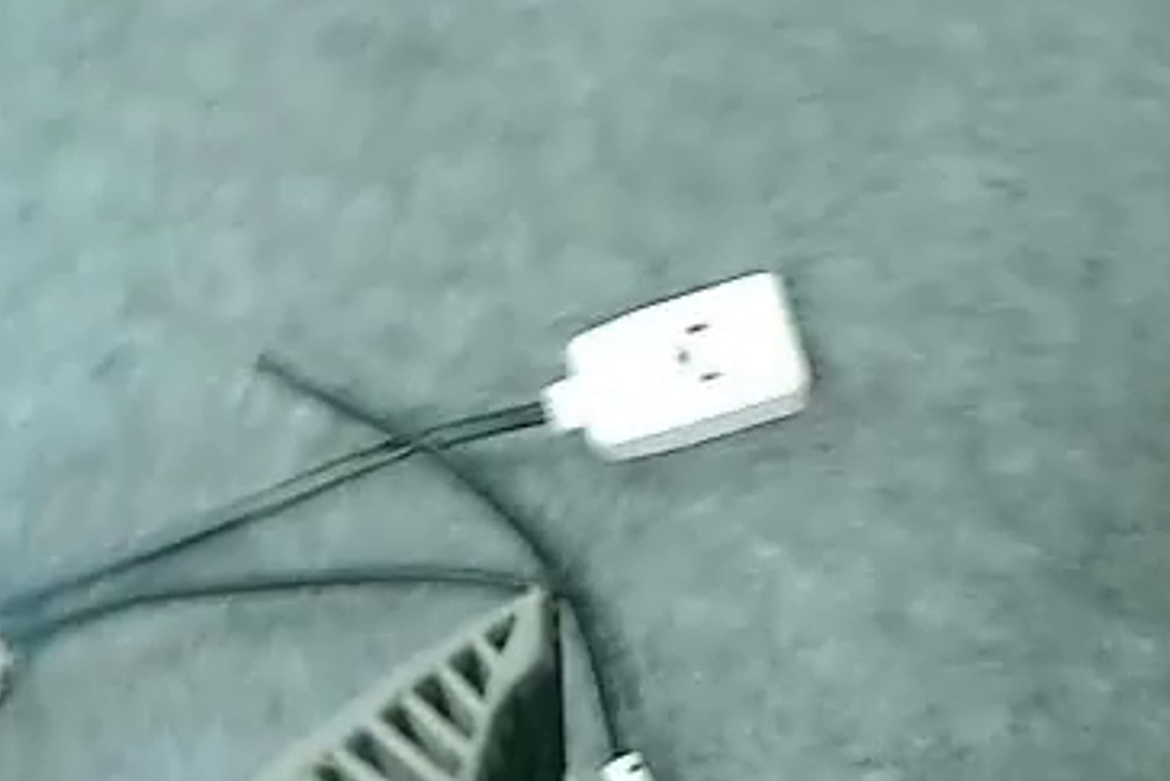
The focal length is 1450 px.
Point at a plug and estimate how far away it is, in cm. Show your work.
Position in the image: (695, 368)
Endpoints: (547, 412), (799, 336)
Size in pixels = sqrt((799 - 547)^2 + (412 - 336)^2) = 263 px
Actual size ≈ 6.0 cm
Depth = focal length * actual size / size in pixels = 1450 * 6.0 / 263 = 33.1 cm
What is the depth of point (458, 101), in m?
0.368
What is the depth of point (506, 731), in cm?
10.3
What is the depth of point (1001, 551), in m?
0.329
